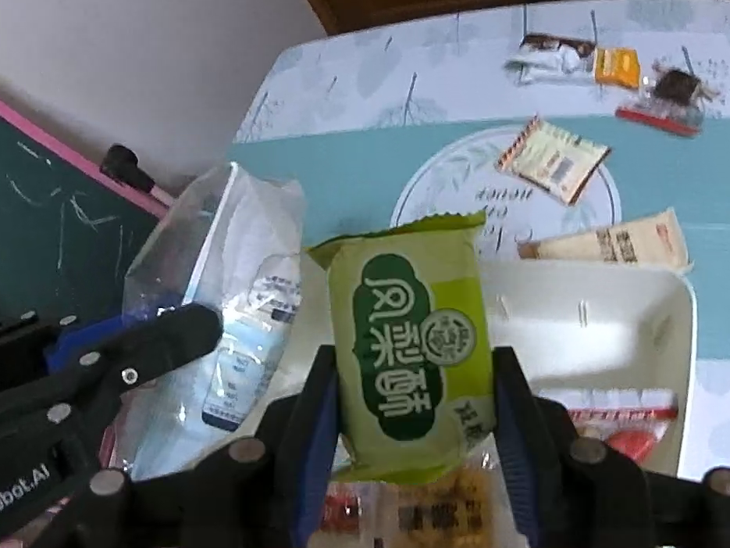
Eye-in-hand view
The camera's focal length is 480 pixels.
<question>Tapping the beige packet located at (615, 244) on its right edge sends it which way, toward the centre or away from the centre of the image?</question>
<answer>toward the centre</answer>
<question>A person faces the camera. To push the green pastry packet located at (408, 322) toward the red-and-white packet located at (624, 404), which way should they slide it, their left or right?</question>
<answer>left</answer>
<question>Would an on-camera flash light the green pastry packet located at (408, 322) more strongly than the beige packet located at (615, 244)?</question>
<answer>yes</answer>
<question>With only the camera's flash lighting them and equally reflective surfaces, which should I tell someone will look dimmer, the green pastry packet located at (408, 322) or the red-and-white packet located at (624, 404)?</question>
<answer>the red-and-white packet</answer>
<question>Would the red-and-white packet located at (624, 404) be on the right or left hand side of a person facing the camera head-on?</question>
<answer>left</answer>
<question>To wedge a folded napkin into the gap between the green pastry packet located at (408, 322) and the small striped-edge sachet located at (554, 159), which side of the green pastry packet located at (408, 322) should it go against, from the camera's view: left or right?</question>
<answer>right</answer>
